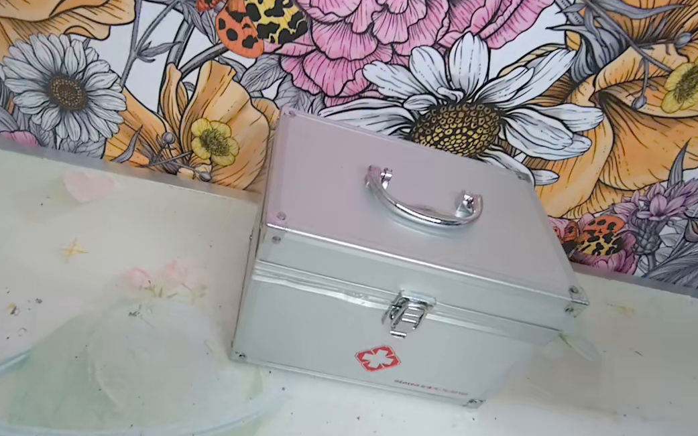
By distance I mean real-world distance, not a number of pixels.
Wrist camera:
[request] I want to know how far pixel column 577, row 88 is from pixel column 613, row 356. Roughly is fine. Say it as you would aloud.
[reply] thirty centimetres
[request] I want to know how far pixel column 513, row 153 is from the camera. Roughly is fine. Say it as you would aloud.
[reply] sixty centimetres
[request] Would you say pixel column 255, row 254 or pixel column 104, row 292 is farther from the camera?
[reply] pixel column 104, row 292
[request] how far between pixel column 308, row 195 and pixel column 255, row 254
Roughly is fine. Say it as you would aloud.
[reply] six centimetres
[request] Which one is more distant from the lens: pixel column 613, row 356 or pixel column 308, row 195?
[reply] pixel column 613, row 356
